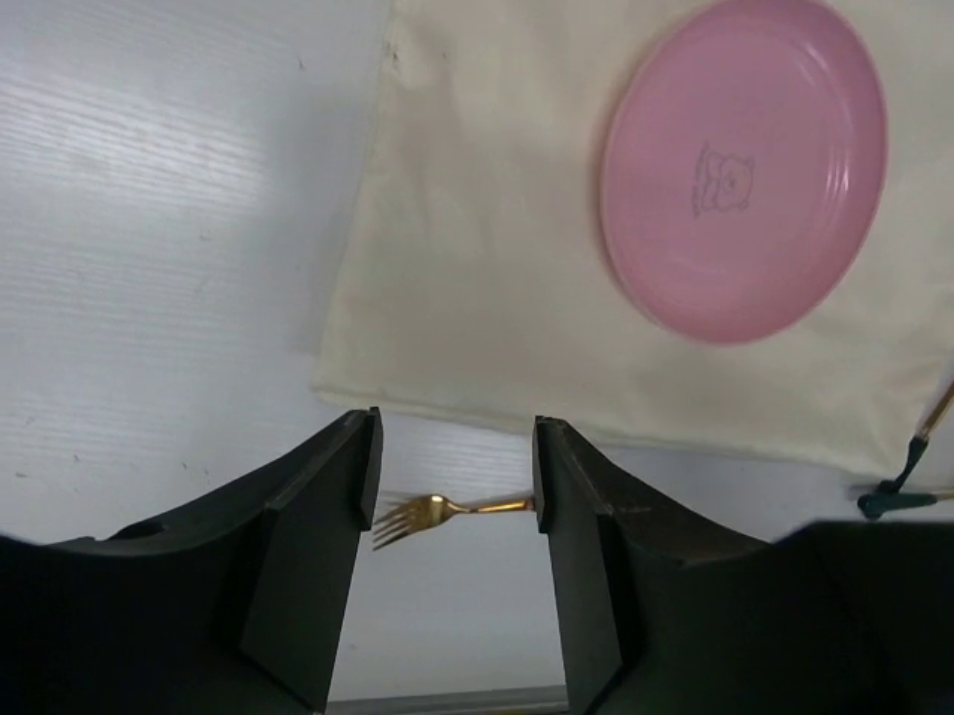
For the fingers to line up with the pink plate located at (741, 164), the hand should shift 16.6 centimeters right.
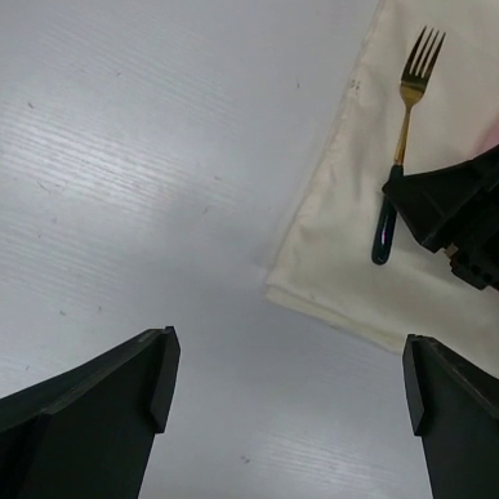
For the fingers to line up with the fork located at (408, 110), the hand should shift 8.5 centimeters right.
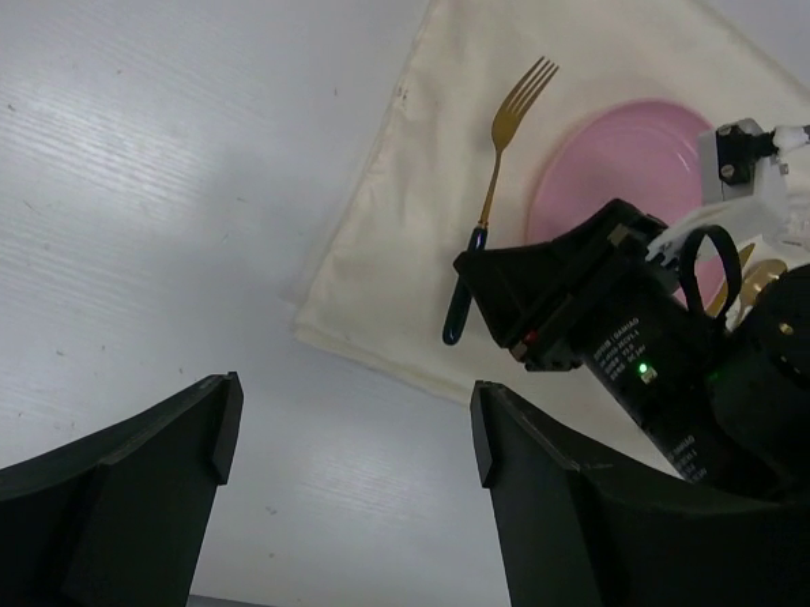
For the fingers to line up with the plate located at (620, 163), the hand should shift 19.7 centimeters right.
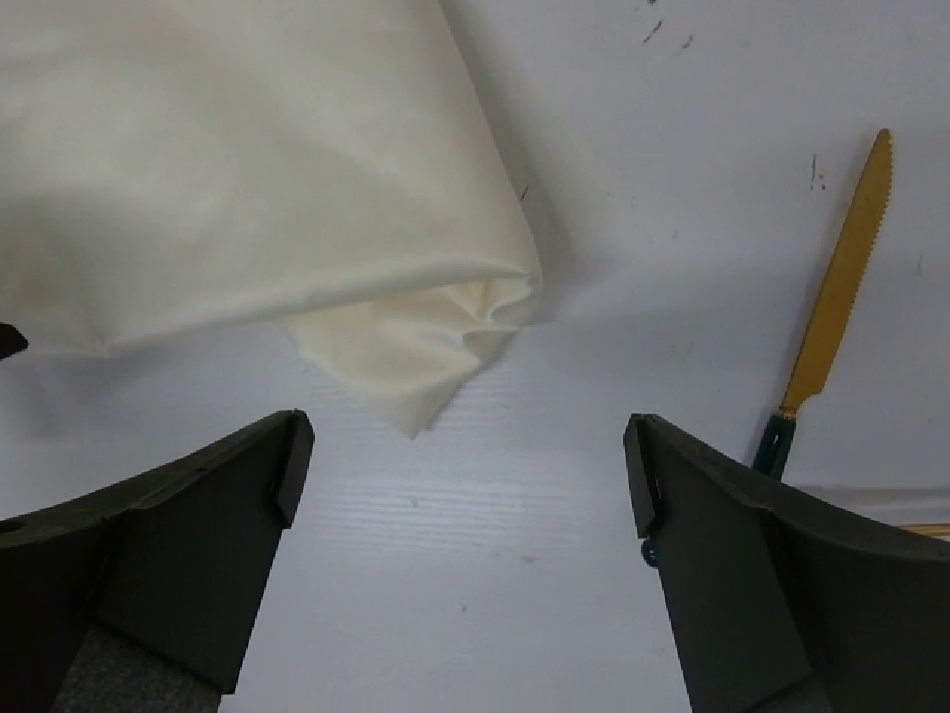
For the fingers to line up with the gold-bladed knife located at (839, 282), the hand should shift 14.6 centimeters right.
